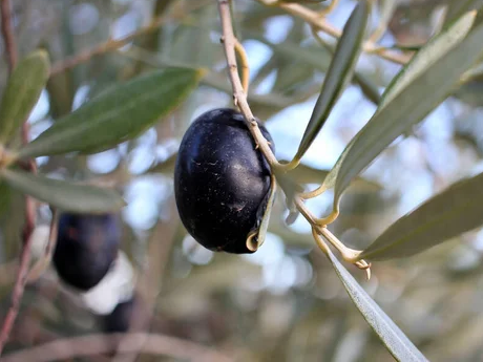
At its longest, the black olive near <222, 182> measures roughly 2.4 centimeters.
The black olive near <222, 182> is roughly 1.6 centimeters across.
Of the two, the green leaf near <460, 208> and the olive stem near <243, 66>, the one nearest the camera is the green leaf.
